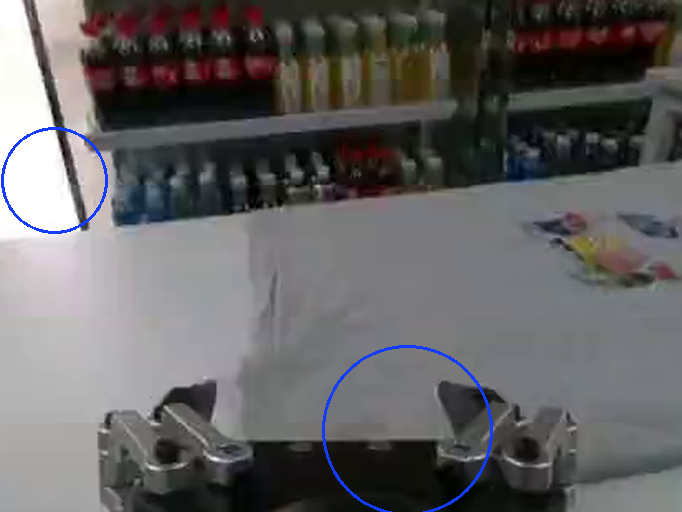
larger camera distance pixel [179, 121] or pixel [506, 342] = pixel [179, 121]
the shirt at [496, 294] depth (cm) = 42.6
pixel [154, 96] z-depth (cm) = 123.1
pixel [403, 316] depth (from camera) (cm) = 40.2
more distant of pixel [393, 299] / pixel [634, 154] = pixel [634, 154]
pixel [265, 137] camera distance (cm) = 154.4
